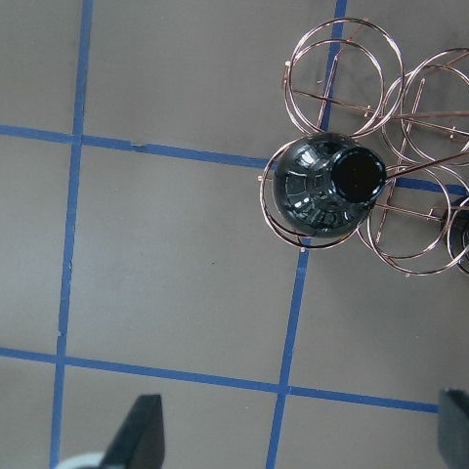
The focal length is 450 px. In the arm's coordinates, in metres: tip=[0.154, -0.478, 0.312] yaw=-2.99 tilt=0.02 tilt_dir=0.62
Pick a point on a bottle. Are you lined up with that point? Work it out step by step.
Bottle: at (330, 180)
Going straight down, the gripper lands at: (282, 259)
Error right in the picture: about 0.019 m
Error up in the picture: about 0.078 m
Picture right, in the arm's axes = (cos(yaw), sin(yaw)) = (cos(-2.99), sin(-2.99)) = (-0.989, -0.151)
Picture up, in the arm's axes = (-sin(yaw), cos(yaw)) = (0.151, -0.989)
Move = error right * picture right + error up * picture up = 0.019 * (-0.989, -0.151) + 0.078 * (0.151, -0.989) = (-0.007, -0.080) m
Goal = tip + move = (0.154, -0.478) + (-0.007, -0.080) = (0.147, -0.558) m
Length of the move = sqrt((-0.007)^2 + (-0.080)^2) = 0.080 m
Lined up (within 0.02 m)? 0.080 >= 0.02, so no
